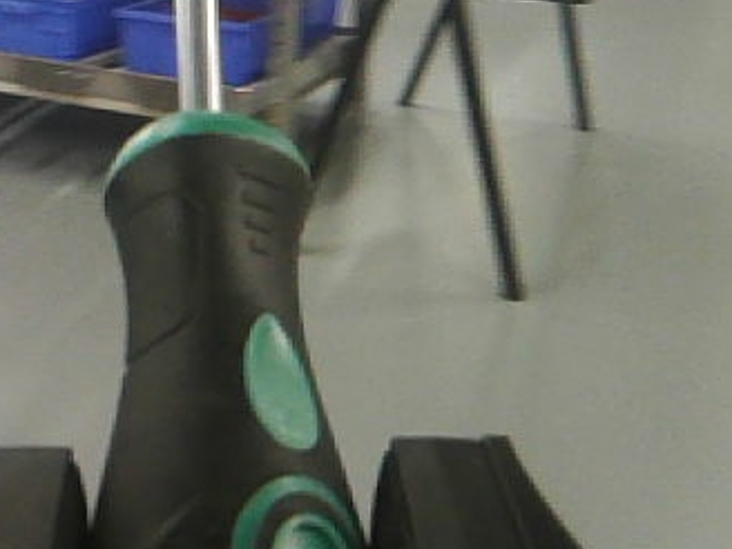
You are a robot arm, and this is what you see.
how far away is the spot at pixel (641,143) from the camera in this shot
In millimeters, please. About 3140 mm from the camera.
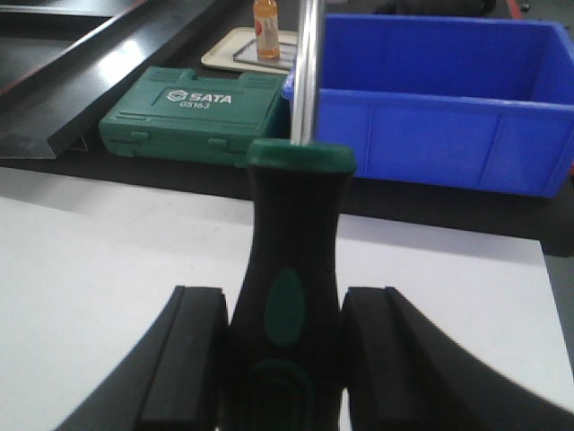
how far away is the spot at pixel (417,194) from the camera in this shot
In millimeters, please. About 781 mm from the camera.
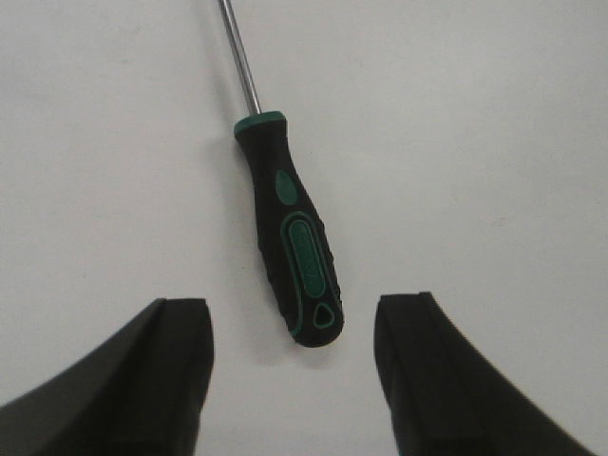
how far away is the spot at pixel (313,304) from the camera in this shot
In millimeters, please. About 210 mm from the camera.
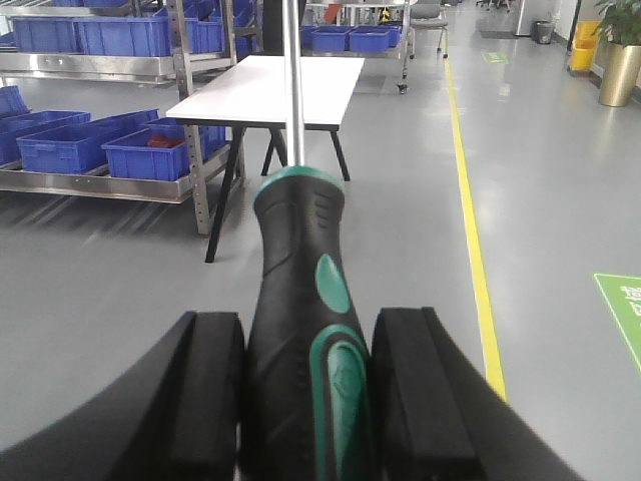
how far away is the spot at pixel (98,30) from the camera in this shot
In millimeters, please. About 1920 mm from the camera.
